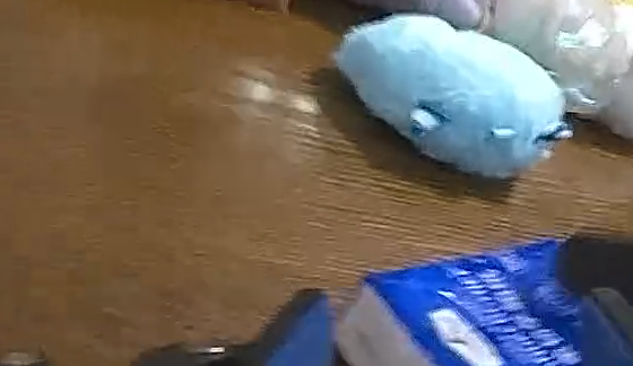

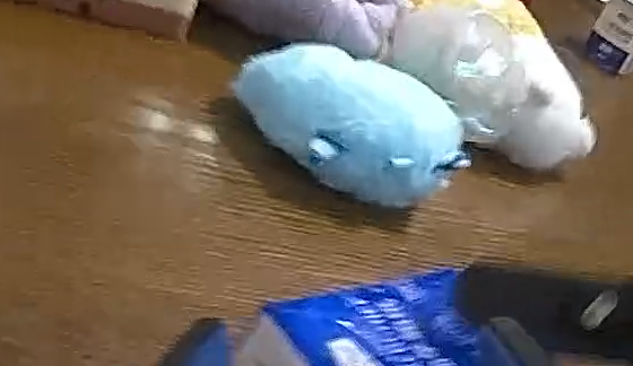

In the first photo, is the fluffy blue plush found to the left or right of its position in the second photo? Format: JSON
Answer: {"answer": "right"}
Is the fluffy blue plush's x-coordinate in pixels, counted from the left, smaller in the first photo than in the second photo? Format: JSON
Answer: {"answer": "no"}
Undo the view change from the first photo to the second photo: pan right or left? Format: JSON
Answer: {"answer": "left"}
